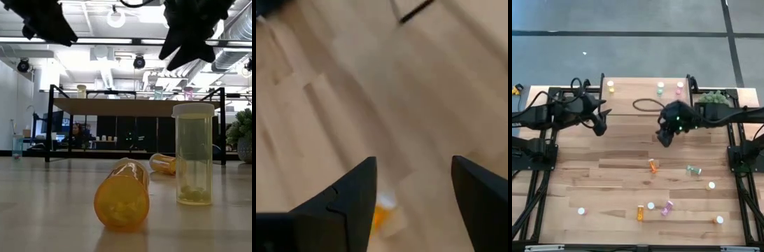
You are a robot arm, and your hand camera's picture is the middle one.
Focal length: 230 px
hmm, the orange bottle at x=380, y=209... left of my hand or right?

Left.

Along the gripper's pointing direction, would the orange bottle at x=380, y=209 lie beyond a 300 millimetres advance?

Nope.

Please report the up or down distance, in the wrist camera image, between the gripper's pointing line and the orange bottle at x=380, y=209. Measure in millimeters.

151 millimetres down.

